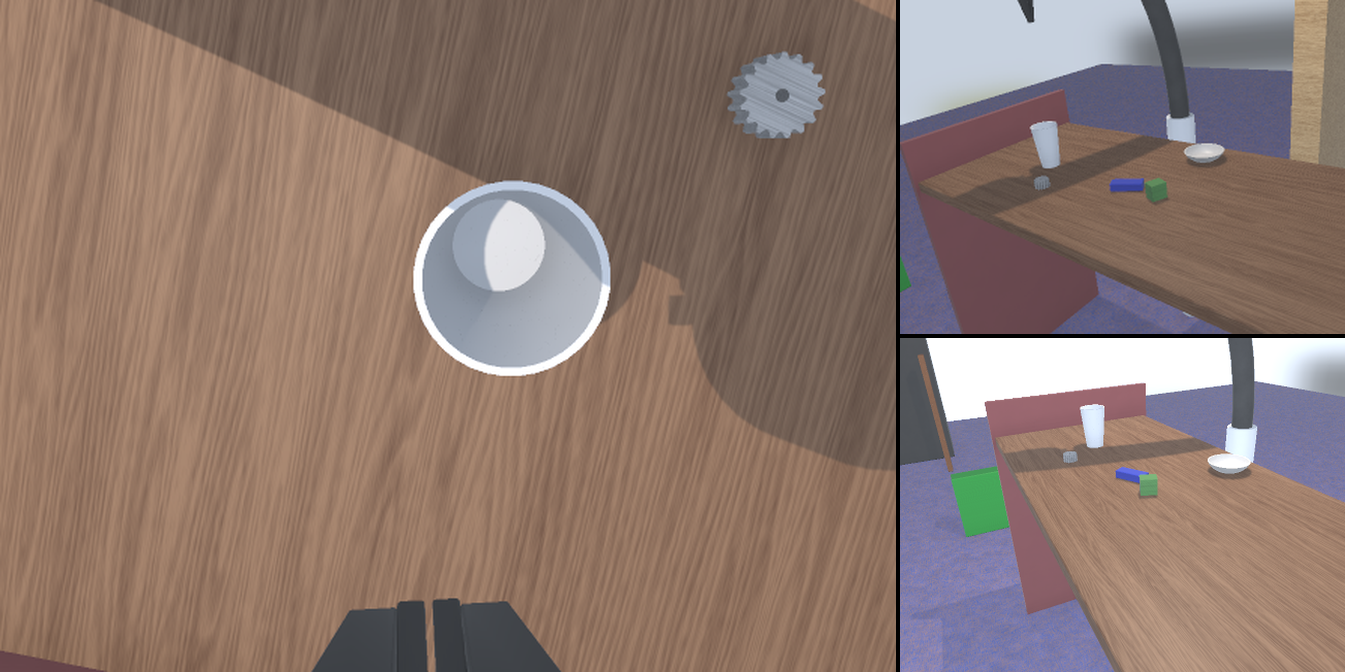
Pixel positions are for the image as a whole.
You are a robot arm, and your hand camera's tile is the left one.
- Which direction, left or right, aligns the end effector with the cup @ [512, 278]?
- Right.
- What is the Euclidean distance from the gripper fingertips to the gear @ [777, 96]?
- 39.9 cm.
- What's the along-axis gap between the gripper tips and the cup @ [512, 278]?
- 36.3 cm.
